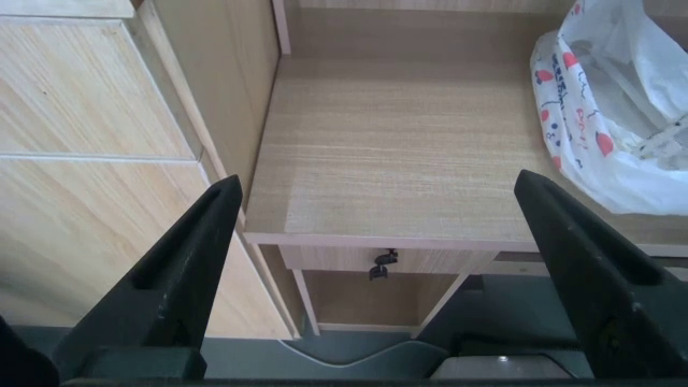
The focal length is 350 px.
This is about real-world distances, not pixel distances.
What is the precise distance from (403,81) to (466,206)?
0.757 feet

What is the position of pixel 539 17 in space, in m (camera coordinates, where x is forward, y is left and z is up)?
(0.640, -0.358, 0.336)

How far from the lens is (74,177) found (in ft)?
1.06

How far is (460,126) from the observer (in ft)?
1.59

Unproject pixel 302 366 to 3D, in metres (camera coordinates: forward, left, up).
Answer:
(0.965, 0.114, -0.456)

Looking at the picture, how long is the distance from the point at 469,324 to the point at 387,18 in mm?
847

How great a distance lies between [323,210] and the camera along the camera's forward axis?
40.5cm

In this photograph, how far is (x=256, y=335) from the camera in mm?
920

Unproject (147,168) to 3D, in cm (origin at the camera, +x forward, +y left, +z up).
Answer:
(30.9, 17.4, 2.8)

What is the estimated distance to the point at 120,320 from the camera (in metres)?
0.07

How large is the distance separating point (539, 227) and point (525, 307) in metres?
1.10

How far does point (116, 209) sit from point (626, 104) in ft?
2.24

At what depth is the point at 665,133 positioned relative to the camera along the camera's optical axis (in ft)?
1.14

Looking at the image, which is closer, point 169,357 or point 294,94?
point 169,357

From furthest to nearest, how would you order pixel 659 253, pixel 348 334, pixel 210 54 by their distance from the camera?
pixel 348 334 > pixel 659 253 > pixel 210 54

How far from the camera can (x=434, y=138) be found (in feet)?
1.54

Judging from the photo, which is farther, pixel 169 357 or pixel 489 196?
pixel 489 196

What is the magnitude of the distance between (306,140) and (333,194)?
0.304 ft

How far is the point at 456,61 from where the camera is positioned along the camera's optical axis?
1.845 feet

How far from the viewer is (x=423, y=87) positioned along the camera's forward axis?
0.53 m

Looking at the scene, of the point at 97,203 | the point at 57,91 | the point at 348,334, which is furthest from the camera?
the point at 348,334

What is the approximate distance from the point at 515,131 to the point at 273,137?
33.0 centimetres

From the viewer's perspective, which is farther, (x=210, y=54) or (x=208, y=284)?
(x=210, y=54)
